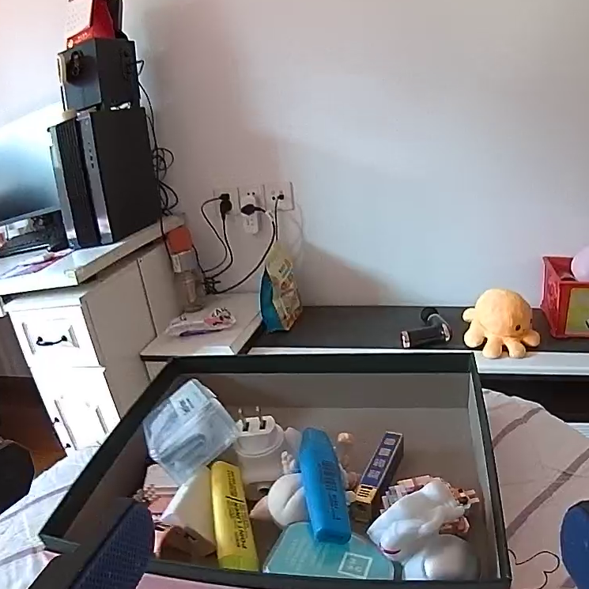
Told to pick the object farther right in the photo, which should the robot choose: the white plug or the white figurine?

the white figurine

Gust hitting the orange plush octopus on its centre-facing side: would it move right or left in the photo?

right

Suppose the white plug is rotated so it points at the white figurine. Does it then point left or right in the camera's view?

right

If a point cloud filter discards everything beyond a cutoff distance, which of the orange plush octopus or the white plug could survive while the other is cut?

the white plug

